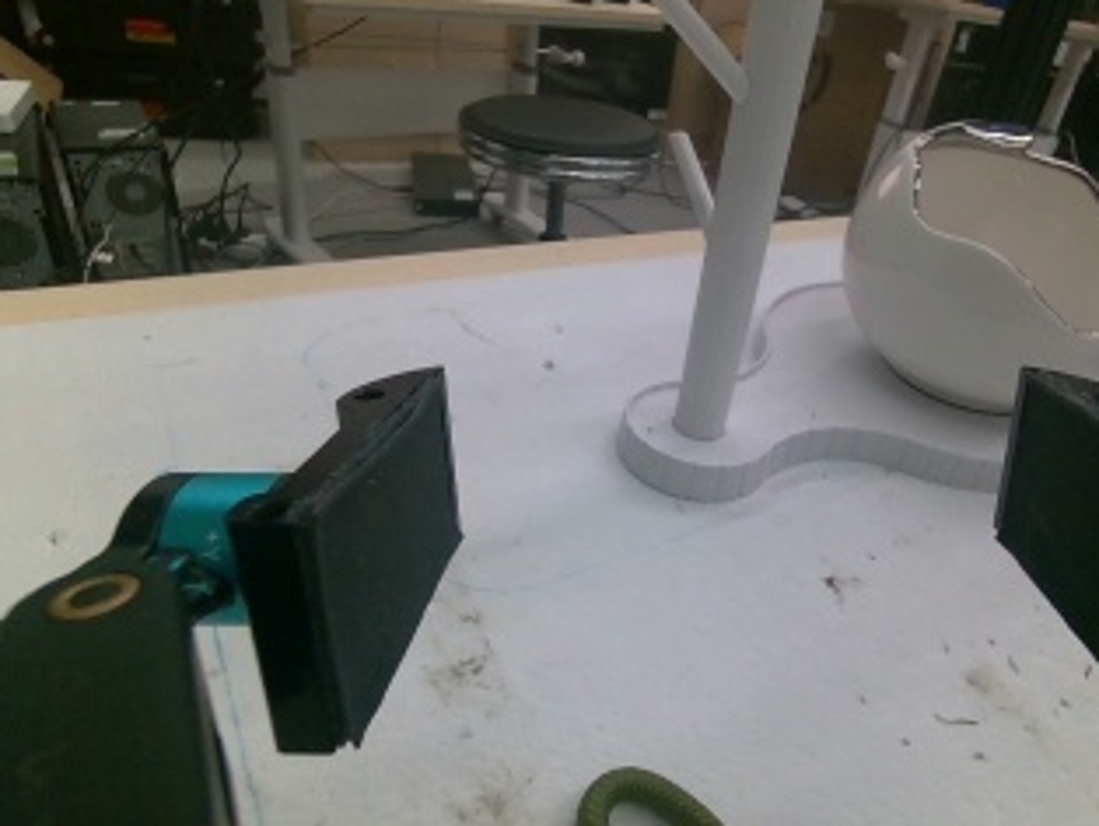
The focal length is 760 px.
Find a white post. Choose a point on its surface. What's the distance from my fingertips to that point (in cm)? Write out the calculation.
Where the fingertips would meet: pixel (730, 448), depth ≈ 11.2 cm
White post: pixel (708, 337), depth ≈ 26.2 cm
Ahead = object depth - fingertip depth = 26.2 - 11.2 = 15.0 cm
Right of the fingertips ≈ 0.7 cm
Down from the fingertips ≈ -2.9 cm
Straight-line distance = sqrt(ahead^2 + right^2 + down^2) = sqrt(15.0^2 + 0.7^2 + (-2.9)^2) = 15.3 cm
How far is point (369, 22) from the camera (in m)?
1.643
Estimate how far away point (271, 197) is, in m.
1.876
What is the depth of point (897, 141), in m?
2.320
